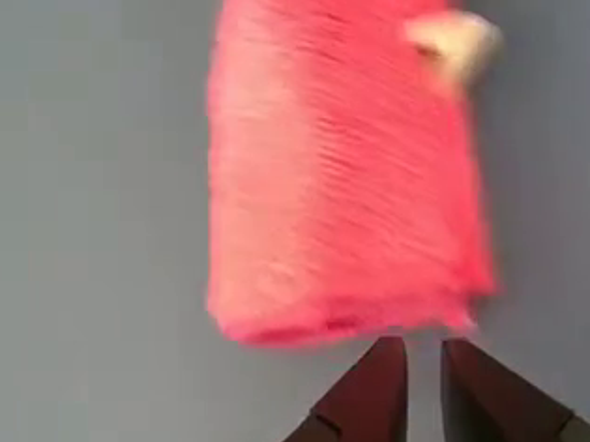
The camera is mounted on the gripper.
Give the depth of the surface at x=418, y=306 relative to the camera.
13cm.
distance from camera to the surface at x=257, y=388?
18cm.
Distance from camera: which is greater, the surface at x=154, y=302 or the surface at x=420, y=62?
The surface at x=154, y=302.
